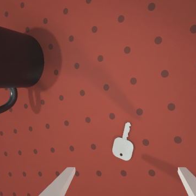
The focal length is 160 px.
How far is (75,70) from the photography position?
245 mm

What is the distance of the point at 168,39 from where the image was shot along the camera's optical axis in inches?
6.83

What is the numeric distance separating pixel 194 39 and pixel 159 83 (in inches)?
2.41

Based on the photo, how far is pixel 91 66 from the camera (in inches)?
9.05

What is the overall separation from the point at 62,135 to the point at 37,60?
11.9cm

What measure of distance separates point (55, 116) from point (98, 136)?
0.267 ft

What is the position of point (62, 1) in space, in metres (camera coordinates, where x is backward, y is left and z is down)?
(-0.245, 0.048, -0.138)

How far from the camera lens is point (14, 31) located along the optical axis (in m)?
0.254

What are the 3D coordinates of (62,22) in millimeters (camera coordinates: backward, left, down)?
(-249, 50, -110)

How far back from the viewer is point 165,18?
17.4cm

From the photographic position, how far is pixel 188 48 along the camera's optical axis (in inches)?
6.44

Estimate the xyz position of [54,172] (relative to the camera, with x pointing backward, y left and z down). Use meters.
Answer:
(-0.284, 0.069, 0.123)

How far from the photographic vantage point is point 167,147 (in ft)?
0.605

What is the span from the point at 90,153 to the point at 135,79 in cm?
12.8

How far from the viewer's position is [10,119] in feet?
1.079

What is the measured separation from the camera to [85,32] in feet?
0.755
